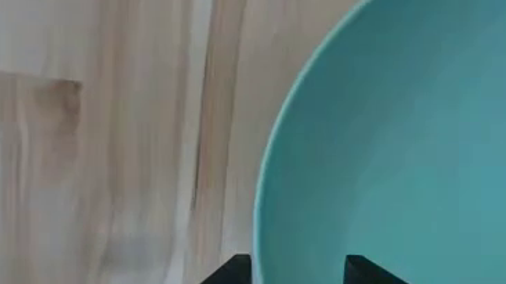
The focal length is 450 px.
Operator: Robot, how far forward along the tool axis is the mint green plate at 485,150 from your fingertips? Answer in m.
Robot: 0.092 m
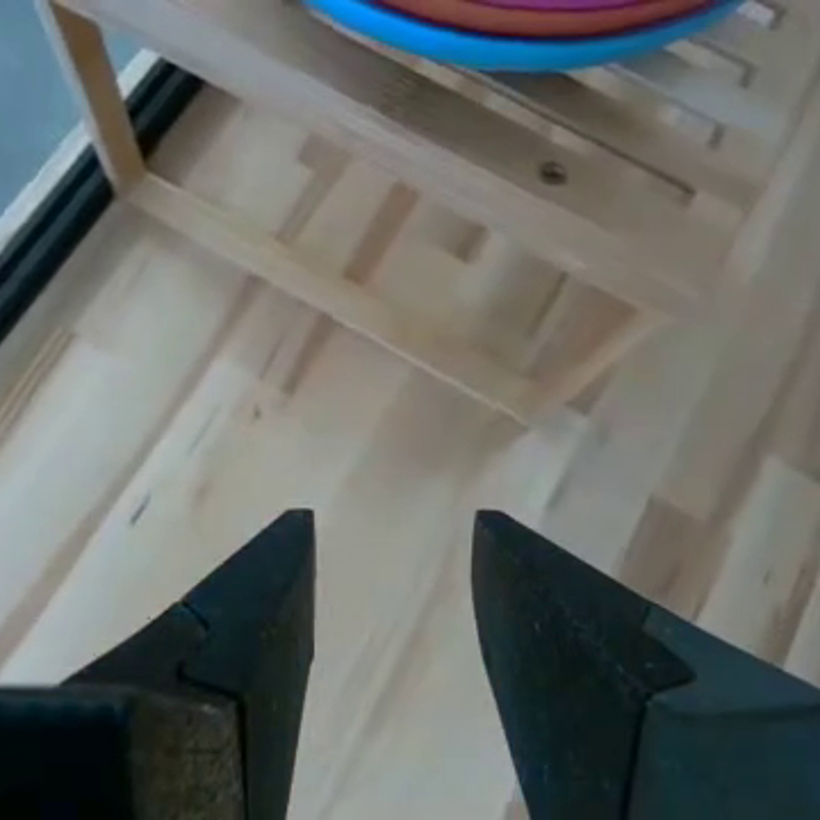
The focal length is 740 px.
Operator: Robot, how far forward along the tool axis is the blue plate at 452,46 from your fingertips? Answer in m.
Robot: 0.114 m
